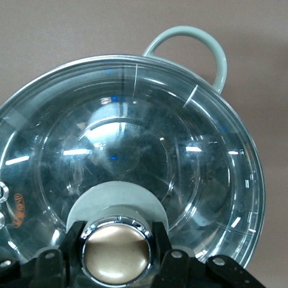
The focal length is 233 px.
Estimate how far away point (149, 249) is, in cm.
13.6
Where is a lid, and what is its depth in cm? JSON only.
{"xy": [119, 137], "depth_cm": 21.6}
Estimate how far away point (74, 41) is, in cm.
29.1
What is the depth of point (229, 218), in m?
0.203
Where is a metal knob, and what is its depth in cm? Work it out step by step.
Position in the image: (117, 255)
Opposite edges: (93, 276), (138, 231)
Apparent span = sqrt((138 - 93)**2 + (276 - 231)**2) = 64 px
True span ~ 3.8 cm
Distance = focal length * true span / apparent span = 233 * 3.8 / 64 = 13.8 cm
